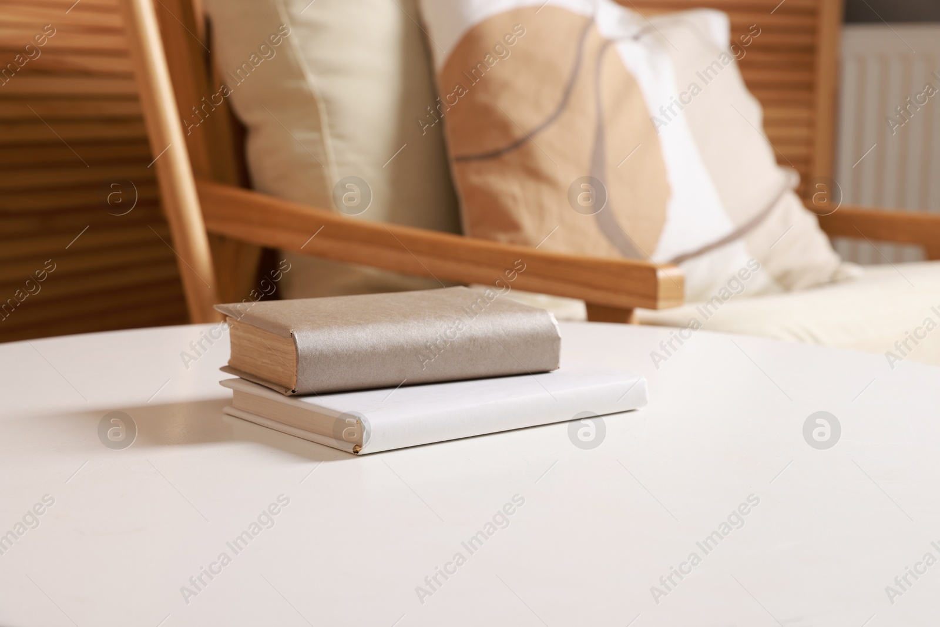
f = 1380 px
Work out which of the stack of books and the armchair wooden armrest near (441, 252) is closer to the camera.
stack of books
Please estimate how far the stack of books near (408, 369) lies from the beige hardcover book near (388, 340). Measure in cm.
2.2
Tell me how long the stack of books is, end to end. Measure in cm.
23.0
Need the white hardcover book near (439, 405)'s length. Measure in cm.
22.6
The beige hardcover book near (388, 340): how long in cm?
18.2
